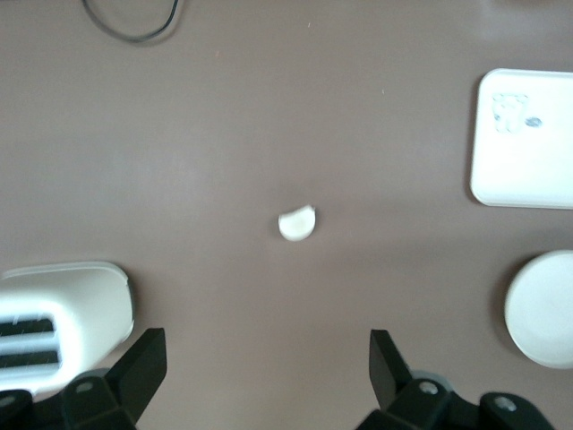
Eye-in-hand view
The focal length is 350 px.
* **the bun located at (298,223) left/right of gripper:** right
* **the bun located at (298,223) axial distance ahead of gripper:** 40.3 cm
